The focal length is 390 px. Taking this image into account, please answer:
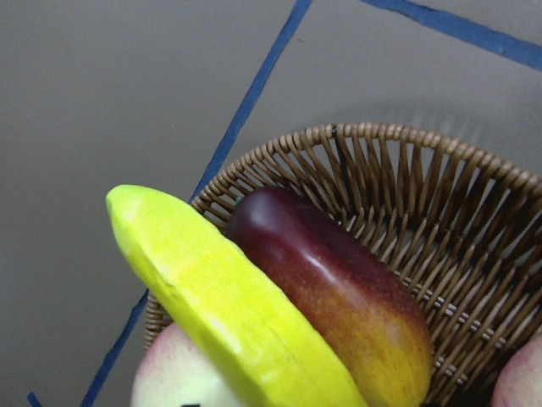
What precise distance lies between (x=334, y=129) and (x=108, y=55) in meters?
0.225

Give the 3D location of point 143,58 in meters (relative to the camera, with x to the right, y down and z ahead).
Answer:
(-0.097, -0.108, 0.295)

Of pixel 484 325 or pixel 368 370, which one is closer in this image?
pixel 368 370

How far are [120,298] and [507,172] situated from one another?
0.264m

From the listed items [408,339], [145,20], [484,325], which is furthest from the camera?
[145,20]

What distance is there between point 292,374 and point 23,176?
33.6 centimetres

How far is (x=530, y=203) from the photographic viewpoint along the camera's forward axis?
0.147 m

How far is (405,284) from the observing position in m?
0.196

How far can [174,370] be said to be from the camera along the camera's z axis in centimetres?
16.3

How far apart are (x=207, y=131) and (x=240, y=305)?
6.12 inches

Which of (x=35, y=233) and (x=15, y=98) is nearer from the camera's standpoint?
(x=35, y=233)

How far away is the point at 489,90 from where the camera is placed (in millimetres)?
190

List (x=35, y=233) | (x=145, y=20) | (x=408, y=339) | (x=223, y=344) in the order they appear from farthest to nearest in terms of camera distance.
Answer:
(x=35, y=233)
(x=145, y=20)
(x=408, y=339)
(x=223, y=344)

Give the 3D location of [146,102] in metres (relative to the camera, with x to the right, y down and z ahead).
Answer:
(-0.093, -0.074, 0.292)

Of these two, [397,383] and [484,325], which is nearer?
[397,383]

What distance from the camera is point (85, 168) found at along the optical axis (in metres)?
0.319

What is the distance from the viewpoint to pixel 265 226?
0.176 m

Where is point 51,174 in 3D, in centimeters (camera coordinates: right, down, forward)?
(-19.1, -2.4, 33.8)

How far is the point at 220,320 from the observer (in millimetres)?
136

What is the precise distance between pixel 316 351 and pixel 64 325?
10.63 inches

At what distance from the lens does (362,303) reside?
15.5 centimetres

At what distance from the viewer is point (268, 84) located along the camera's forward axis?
24.6cm

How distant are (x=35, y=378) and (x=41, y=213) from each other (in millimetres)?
142
